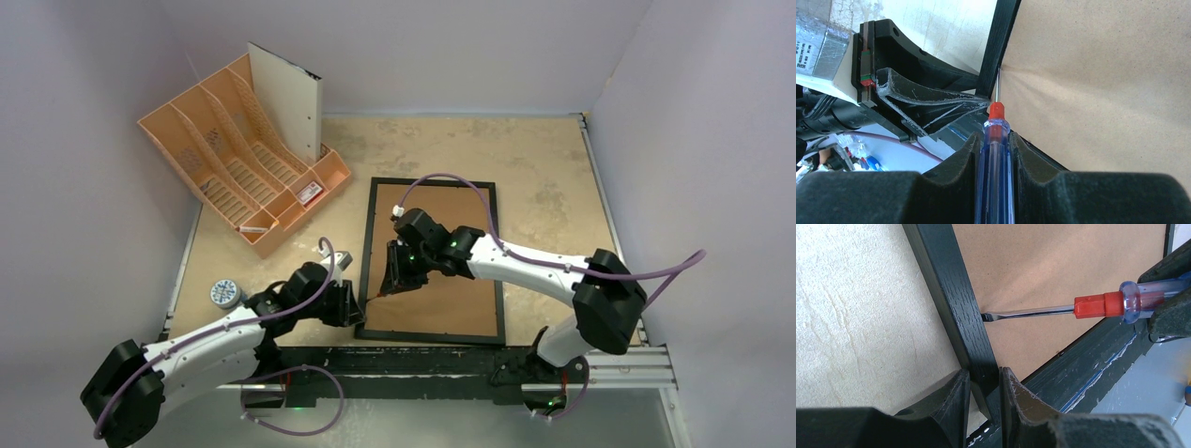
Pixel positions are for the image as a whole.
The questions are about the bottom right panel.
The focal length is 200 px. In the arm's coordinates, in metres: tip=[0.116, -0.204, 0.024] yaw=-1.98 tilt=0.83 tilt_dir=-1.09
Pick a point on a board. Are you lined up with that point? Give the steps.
Board: pixel (1047, 261)
Going straight down, the gripper lands at: (985, 371)
Offset right in the picture: about 0.056 m
Offset up in the picture: about 0.082 m
Picture right, in the arm's axes = (cos(yaw), sin(yaw)) = (cos(-1.98), sin(-1.98)) = (-0.398, -0.917)
Picture up, in the arm's axes = (-sin(yaw), cos(yaw)) = (0.917, -0.398)
Move = offset right * picture right + offset up * picture up = 0.056 * (-0.398, -0.917) + 0.082 * (0.917, -0.398) = (0.053, -0.084) m
Target = tip + move = (0.116, -0.204) + (0.053, -0.084) = (0.169, -0.288) m
Length of the move = sqrt(0.053^2 + (-0.084)^2) = 0.099 m
Lined up (within 0.02 m)? 0.099 >= 0.02, so no
